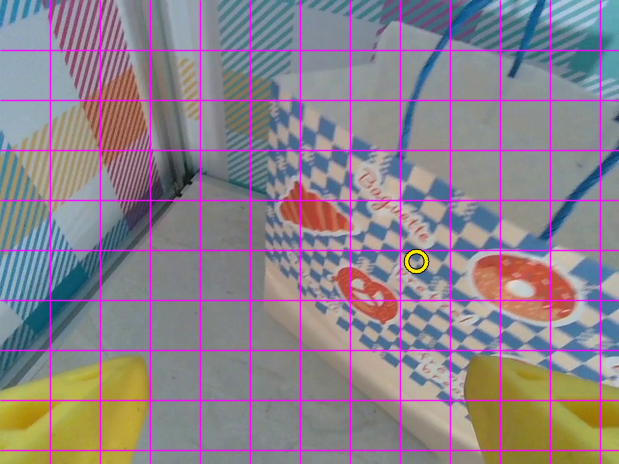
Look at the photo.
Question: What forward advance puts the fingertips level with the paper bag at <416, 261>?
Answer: 123 millimeters

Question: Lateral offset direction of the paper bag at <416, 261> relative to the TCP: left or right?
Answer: Right

